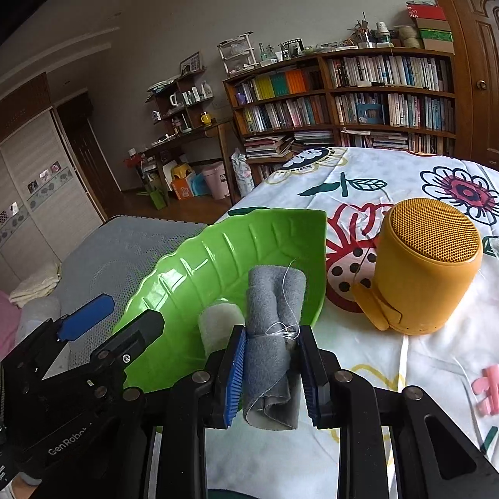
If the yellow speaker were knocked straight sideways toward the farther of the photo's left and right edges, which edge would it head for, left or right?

Left

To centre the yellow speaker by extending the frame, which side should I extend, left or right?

Right

